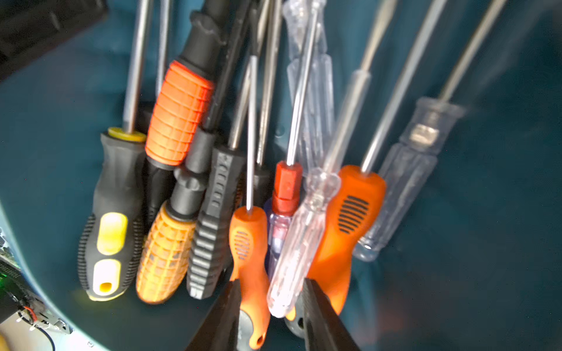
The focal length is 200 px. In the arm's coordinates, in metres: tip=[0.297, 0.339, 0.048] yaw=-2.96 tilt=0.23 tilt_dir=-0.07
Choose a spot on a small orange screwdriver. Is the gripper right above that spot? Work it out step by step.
Small orange screwdriver: at (247, 243)
Going straight down, the gripper lands at: (274, 289)
Offset right in the picture ≈ -0.012 m
Offset up in the picture ≈ 0.025 m
Picture right, in the arm's axes = (cos(yaw), sin(yaw)) = (cos(-2.96), sin(-2.96)) = (-0.984, -0.181)
Picture up, in the arm's axes = (-sin(yaw), cos(yaw)) = (0.181, -0.984)
Move = offset right × picture right + offset up × picture up = -0.012 × (-0.984, -0.181) + 0.025 × (0.181, -0.984) = (0.016, -0.022) m
Goal = tip + move = (0.297, 0.339) + (0.016, -0.022) = (0.313, 0.317) m
Distance to move = √(0.016² + (-0.022)²) = 0.027 m
Lined up (within 0.02 m)? 0.027 ≥ 0.02, so no
